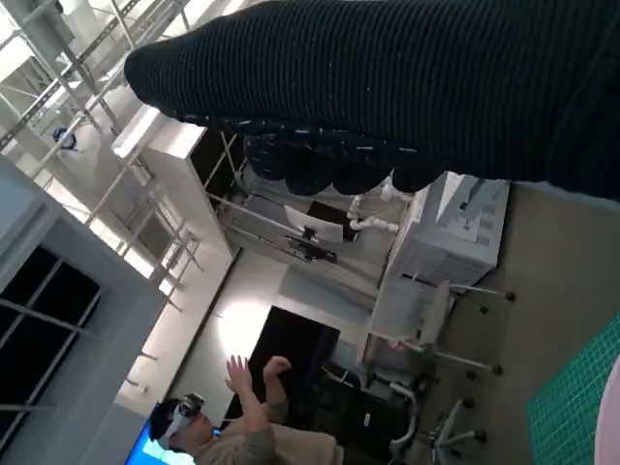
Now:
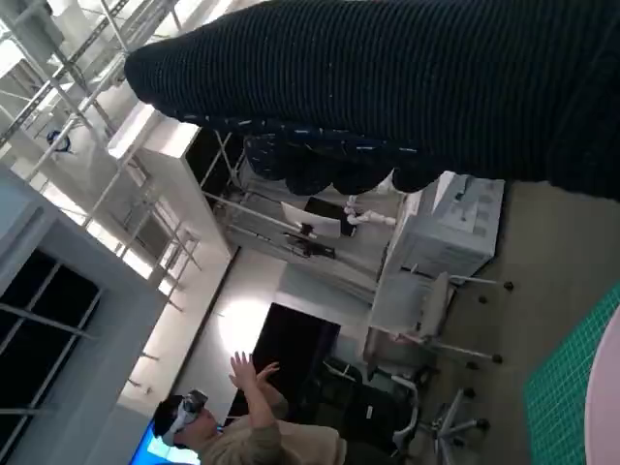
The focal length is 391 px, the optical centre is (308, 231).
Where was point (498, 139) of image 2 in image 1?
on the gripper
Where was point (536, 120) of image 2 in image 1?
on the gripper
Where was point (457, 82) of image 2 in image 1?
on the gripper
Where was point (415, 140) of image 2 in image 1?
on the gripper
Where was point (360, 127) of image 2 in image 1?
on the gripper
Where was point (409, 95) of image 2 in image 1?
on the gripper
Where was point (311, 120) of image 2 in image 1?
on the gripper
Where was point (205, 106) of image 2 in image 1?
on the gripper
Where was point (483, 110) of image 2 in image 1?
on the gripper
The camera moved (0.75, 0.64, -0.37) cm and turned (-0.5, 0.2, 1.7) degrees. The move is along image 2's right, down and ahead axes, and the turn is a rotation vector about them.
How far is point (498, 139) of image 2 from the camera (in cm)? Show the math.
In image 1: it moves with the camera, so can't triangulate
Depth ≈ 6.9 cm
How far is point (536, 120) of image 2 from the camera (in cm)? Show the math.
In image 1: it moves with the camera, so can't triangulate
Depth ≈ 6.5 cm
